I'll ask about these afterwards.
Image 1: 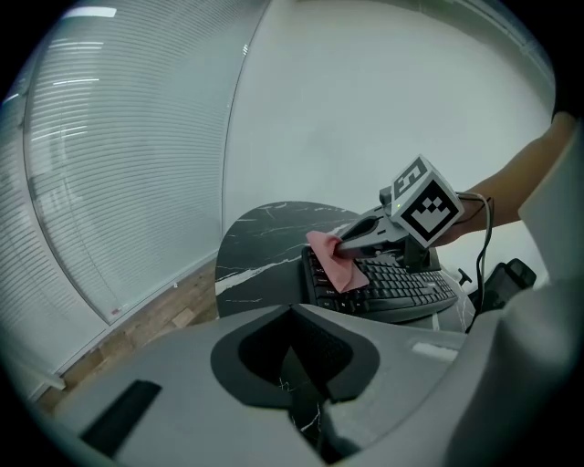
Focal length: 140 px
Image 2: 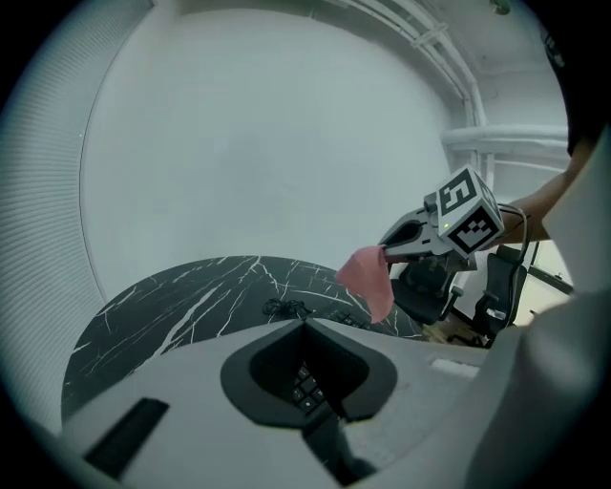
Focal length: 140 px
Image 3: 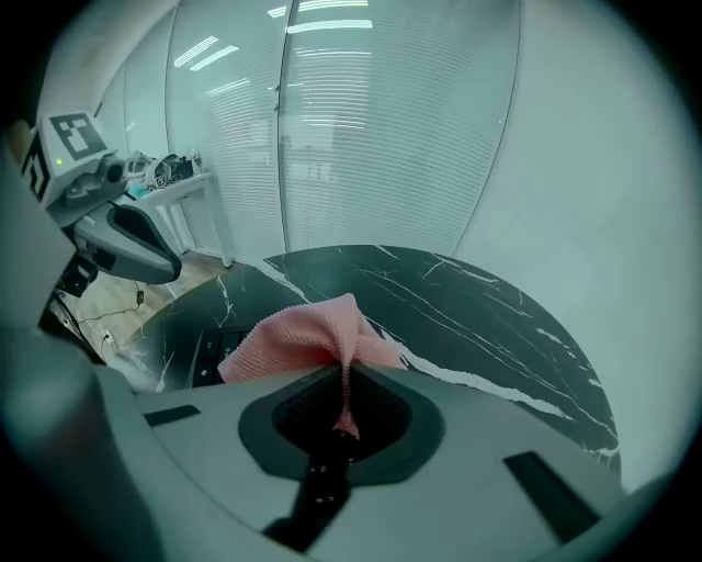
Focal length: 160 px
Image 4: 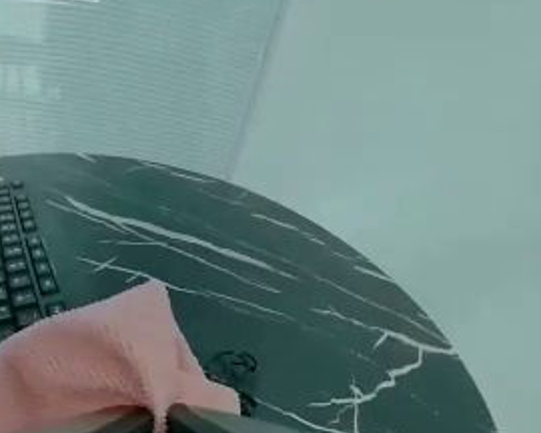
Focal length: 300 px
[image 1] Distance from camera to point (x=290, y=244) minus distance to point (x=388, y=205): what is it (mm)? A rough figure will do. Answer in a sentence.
Point (x=290, y=244) is 122 mm farther back.
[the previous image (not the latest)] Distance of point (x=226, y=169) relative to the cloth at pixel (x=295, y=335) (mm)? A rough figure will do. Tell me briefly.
Best guess: 1240 mm.
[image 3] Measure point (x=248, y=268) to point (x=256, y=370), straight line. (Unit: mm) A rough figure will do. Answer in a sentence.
I'd say 152 mm.
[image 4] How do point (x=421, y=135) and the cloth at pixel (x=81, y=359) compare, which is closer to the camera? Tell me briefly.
The cloth at pixel (x=81, y=359), I think.
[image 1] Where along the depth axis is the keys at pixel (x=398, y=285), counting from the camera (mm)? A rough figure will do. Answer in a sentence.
It's 213 mm away.
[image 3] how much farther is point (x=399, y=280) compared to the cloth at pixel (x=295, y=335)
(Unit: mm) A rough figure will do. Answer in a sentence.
My estimate is 118 mm.
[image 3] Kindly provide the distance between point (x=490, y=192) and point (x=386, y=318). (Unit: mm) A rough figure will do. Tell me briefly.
912 mm or so.
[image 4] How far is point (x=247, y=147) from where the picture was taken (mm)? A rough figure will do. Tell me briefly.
Roughly 1214 mm.
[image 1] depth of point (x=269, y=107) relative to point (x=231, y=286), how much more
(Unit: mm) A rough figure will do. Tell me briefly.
Just about 515 mm.
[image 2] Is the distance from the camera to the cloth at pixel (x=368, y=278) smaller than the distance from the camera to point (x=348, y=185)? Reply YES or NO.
YES
